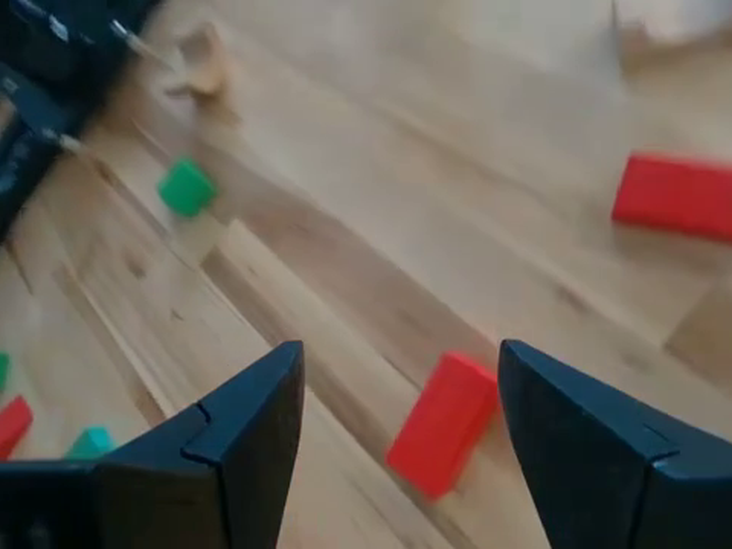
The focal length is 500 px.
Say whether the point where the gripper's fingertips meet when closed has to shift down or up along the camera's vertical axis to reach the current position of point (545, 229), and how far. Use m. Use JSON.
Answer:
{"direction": "up", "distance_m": 0.042}

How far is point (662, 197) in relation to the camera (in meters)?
0.221

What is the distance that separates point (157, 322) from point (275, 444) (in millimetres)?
305

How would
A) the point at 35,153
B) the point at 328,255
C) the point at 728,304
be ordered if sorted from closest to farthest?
the point at 728,304
the point at 328,255
the point at 35,153

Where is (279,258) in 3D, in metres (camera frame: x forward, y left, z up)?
(0.321, 0.056, 0.010)

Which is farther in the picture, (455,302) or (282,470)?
(455,302)

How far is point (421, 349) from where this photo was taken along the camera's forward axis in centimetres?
26.7

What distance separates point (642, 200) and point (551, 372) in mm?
171

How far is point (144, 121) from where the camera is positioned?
41.4 cm

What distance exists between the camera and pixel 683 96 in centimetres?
23.9

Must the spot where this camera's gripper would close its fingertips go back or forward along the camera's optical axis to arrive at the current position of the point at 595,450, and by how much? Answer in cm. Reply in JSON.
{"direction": "back", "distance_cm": 3.9}

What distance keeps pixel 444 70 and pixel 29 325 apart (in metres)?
0.394

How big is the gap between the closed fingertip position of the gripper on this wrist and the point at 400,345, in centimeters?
16.5

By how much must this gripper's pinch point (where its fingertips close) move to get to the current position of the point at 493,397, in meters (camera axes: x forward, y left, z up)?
(0.114, -0.048, -0.036)

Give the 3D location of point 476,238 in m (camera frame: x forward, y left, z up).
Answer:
(0.268, -0.059, 0.019)

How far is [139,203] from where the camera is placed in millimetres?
393

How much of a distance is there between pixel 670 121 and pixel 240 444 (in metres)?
0.258

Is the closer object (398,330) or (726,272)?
(726,272)

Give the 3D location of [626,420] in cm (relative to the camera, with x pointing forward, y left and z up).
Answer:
(6.9, -3.6, -2.0)

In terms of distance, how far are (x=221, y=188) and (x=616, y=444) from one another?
33.4 cm

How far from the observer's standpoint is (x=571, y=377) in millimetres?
86

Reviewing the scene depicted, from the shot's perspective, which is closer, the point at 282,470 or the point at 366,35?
the point at 282,470

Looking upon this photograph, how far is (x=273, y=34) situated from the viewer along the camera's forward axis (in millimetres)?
370

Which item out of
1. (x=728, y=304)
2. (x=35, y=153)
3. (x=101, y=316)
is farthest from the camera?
(x=35, y=153)

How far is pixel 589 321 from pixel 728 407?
63 mm

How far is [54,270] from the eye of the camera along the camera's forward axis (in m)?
0.421

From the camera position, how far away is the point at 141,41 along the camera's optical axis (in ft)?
1.429
